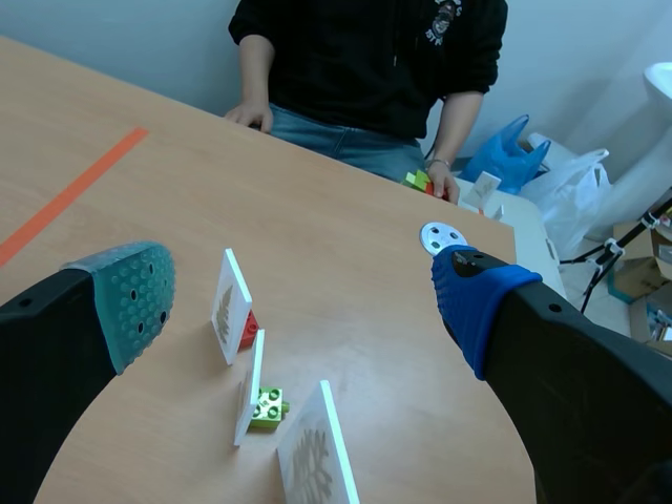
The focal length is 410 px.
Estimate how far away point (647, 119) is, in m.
2.26
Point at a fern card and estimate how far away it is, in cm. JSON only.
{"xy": [232, 305], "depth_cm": 36.6}
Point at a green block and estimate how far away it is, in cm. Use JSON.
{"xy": [269, 412], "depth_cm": 37.6}
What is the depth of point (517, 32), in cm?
181.8
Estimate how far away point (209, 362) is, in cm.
40.9
